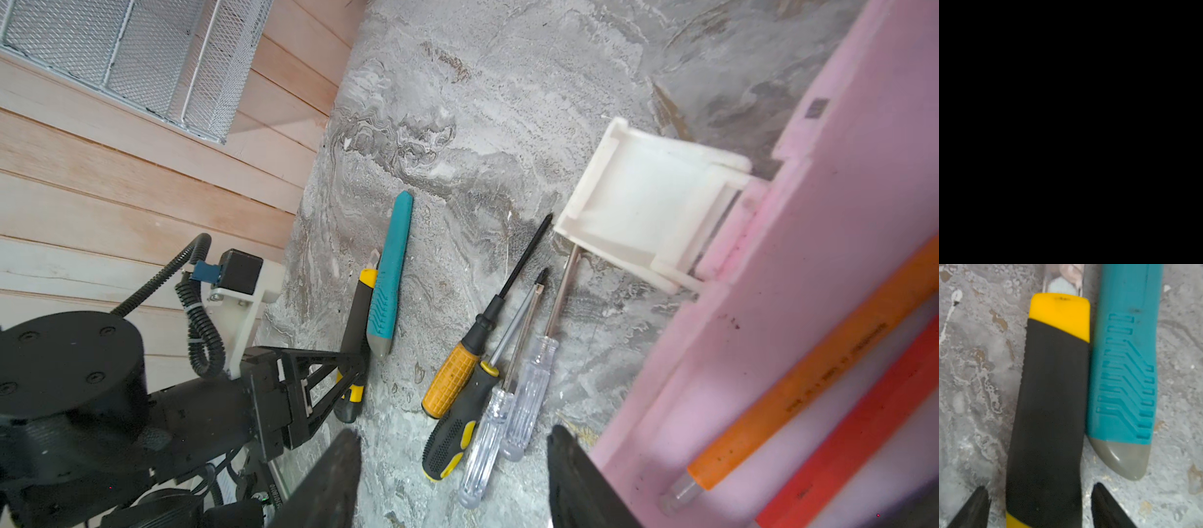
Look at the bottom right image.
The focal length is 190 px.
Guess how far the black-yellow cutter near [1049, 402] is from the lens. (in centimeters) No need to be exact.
Roughly 9 centimeters.
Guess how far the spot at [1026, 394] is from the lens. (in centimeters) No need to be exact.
Roughly 9 centimeters.
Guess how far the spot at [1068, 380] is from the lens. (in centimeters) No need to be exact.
Roughly 9 centimeters.
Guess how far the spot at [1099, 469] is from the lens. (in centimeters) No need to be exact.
Roughly 11 centimeters.
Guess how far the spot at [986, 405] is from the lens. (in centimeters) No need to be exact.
Roughly 10 centimeters.
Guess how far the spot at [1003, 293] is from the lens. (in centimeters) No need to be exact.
Roughly 9 centimeters.
